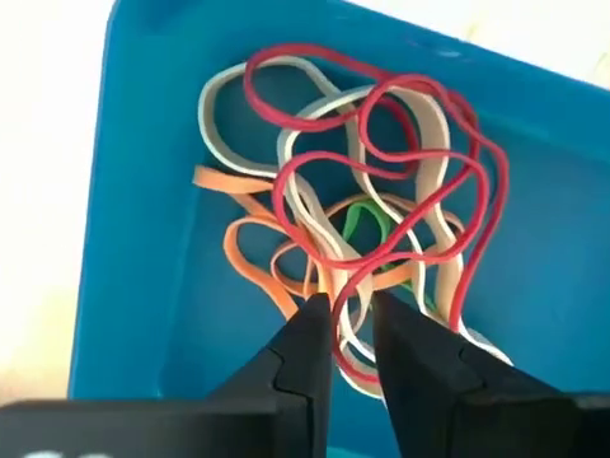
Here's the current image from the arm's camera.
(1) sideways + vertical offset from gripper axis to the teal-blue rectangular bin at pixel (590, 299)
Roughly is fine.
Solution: 11 centimeters right and 3 centimeters down
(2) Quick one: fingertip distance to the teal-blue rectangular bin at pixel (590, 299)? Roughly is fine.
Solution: 13 centimeters
